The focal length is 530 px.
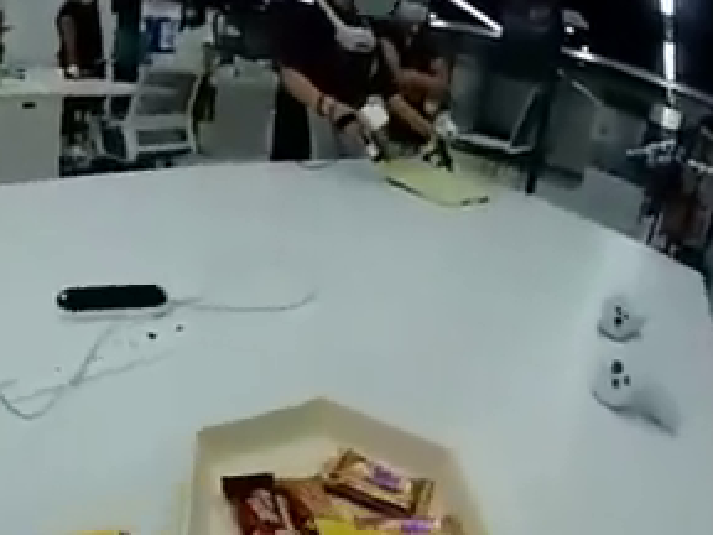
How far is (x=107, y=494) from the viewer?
291mm

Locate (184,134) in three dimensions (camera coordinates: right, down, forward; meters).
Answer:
(-1.001, -0.805, 2.947)

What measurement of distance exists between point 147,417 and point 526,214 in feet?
4.425

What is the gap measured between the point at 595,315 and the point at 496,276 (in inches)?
7.68

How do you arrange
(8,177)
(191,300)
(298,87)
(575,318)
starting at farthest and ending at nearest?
(8,177)
(298,87)
(575,318)
(191,300)

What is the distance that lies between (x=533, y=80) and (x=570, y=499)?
6.229 feet

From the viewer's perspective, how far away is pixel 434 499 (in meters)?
0.353

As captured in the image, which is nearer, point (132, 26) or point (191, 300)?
point (191, 300)

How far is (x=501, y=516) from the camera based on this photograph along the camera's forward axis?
37.3 centimetres

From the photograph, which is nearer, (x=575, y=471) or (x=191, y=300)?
(x=575, y=471)

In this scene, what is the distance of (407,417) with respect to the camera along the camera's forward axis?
0.466 meters

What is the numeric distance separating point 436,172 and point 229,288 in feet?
3.944

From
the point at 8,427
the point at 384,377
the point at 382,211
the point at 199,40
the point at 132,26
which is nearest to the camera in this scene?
the point at 8,427

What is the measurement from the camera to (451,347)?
0.618 m

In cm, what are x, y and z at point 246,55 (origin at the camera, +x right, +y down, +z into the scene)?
(-101.4, -214.4, 491.1)

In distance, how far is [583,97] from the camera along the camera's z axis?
493.1 centimetres

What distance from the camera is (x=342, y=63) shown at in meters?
1.603

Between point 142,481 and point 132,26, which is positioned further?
point 132,26

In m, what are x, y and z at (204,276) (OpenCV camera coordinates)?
(-0.189, 0.011, 0.633)

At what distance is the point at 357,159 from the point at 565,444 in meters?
1.321

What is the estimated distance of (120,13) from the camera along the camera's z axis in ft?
11.332

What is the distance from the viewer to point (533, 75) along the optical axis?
195.3 cm

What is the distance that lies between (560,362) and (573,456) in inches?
7.87
